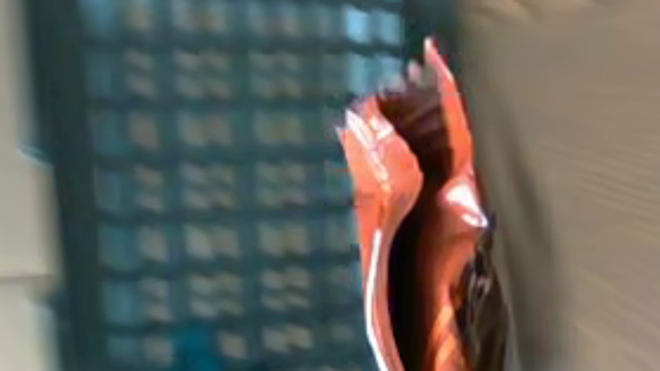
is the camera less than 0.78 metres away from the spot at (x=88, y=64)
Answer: yes
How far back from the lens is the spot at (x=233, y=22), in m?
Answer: 0.525 metres
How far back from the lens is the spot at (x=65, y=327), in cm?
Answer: 48.9 centimetres
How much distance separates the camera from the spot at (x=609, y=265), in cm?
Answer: 35.2 centimetres
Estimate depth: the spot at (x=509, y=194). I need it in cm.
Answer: 48.2 centimetres
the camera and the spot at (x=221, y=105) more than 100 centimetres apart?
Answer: no
